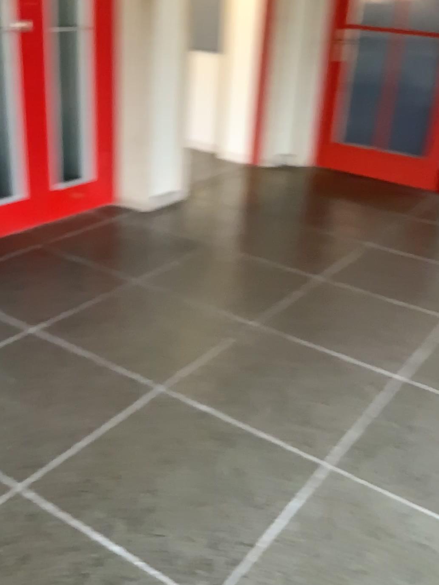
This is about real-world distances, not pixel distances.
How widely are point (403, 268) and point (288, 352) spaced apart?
1.24 m

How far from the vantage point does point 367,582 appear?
1.82m

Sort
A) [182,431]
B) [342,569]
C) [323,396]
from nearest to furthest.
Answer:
[342,569] → [182,431] → [323,396]

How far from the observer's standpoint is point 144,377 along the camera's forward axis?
2618 mm

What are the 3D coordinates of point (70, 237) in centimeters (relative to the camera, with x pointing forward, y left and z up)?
(389, 84, 31)

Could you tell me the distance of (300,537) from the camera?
76.8 inches

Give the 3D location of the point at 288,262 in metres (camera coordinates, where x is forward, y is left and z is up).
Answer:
(3.77, -0.38, 0.16)

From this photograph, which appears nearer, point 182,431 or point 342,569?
point 342,569

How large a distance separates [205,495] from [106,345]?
0.94 metres

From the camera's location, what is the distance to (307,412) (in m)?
2.50

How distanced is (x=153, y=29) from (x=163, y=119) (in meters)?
0.53

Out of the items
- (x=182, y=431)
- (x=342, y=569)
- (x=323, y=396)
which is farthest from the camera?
(x=323, y=396)

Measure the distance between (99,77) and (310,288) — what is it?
1926 mm

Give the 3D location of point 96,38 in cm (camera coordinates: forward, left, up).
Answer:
(417, 75, 154)

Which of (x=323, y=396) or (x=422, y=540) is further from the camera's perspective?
(x=323, y=396)

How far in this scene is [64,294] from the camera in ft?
10.5

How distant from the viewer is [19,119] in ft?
12.0

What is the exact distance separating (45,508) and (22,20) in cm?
256

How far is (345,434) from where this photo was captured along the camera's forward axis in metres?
2.39

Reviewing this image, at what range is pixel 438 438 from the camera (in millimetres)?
2414

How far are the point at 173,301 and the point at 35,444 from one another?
3.85 ft

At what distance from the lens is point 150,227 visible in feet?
13.6

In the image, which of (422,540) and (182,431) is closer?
(422,540)
